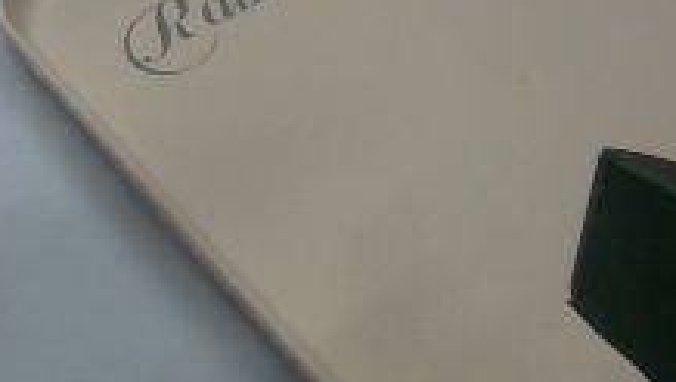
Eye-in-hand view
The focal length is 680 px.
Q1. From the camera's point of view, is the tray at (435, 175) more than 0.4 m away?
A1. Nope

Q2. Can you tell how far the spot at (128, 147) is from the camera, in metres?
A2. Looks like 0.181 m.

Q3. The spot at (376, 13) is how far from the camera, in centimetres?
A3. 23.0 cm or so.

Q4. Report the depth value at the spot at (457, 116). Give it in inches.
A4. The depth is 8.1 in.

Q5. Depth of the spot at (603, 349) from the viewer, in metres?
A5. Approximately 0.168 m.

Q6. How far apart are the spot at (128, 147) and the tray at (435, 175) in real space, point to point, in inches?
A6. My estimate is 3.4 in.

